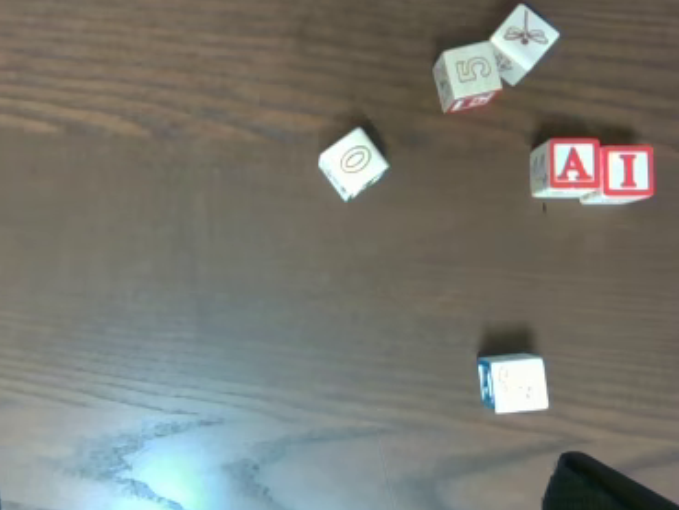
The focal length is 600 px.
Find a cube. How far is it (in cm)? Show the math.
Position in the image: (466, 67)
Opposite edges: (460, 49), (474, 106)
Apparent size = √((474 − 460)² + (106 − 49)²) = 59 px
Real size ≈ 3.5 cm
Depth = focal length × real size ÷ apparent size = 600 × 3.5 ÷ 59 = 35.6 cm
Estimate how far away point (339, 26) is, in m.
0.391
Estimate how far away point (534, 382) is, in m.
0.345
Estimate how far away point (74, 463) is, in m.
0.390
